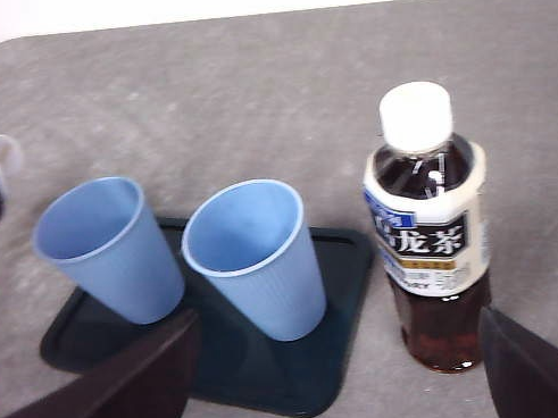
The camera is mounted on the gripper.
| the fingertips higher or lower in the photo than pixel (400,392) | Higher |
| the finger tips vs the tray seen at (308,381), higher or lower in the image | Higher |
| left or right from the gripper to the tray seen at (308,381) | Left |
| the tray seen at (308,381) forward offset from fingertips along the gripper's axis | 0.188 metres |
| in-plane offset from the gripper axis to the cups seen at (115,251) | Left by 0.155 metres and down by 0.088 metres |
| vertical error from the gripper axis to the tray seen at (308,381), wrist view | Down by 0.177 metres |
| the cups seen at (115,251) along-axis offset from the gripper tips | 0.215 metres |
